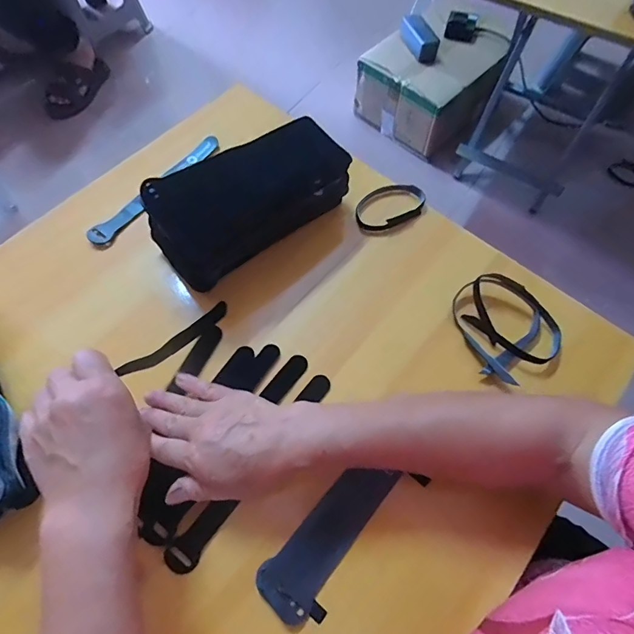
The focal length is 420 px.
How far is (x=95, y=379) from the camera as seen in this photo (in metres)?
0.29

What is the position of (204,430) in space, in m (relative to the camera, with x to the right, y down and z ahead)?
(-0.089, 0.091, 0.333)

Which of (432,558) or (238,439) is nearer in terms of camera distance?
(238,439)

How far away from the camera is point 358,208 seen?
1.578 feet

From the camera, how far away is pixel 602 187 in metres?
1.25

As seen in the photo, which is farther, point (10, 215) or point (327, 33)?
point (327, 33)

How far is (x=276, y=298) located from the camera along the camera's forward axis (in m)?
0.46

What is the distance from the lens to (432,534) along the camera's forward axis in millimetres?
347

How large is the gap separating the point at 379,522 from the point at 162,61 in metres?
1.55

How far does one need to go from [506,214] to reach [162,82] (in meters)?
1.13

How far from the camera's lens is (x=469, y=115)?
115.4 centimetres

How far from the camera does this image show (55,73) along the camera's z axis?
124.8cm

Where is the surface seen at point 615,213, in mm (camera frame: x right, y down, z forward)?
(938, -326, 1316)

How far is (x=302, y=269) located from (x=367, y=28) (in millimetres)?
1562

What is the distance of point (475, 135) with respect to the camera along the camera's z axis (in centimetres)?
118.5

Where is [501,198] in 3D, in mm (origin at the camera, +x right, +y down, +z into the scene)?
(498, -319, 1132)

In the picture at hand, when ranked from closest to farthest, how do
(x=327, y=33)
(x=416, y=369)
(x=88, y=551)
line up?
(x=88, y=551)
(x=416, y=369)
(x=327, y=33)

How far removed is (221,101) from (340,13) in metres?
1.62

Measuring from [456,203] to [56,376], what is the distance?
116.5 centimetres

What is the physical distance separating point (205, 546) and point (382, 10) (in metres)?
1.86

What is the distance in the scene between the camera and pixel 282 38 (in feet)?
6.40

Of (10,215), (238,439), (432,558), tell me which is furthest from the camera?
(10,215)

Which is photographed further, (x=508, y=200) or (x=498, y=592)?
(x=508, y=200)
